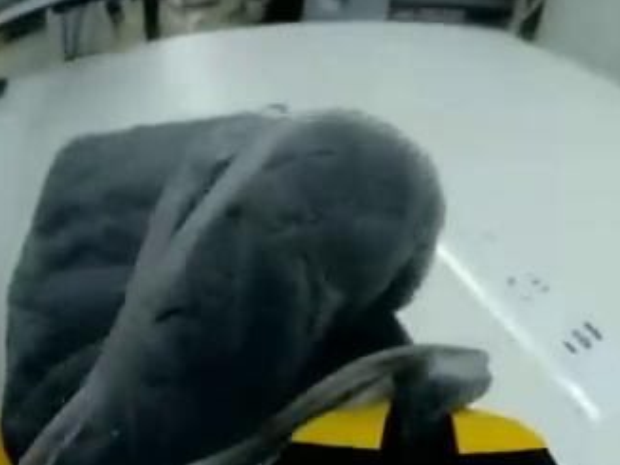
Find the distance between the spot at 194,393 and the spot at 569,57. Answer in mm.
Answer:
2656
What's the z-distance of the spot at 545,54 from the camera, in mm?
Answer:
664
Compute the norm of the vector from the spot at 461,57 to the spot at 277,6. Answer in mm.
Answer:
3042
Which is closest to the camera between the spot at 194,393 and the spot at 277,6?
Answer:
spot at 194,393
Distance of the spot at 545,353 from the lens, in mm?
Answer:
158
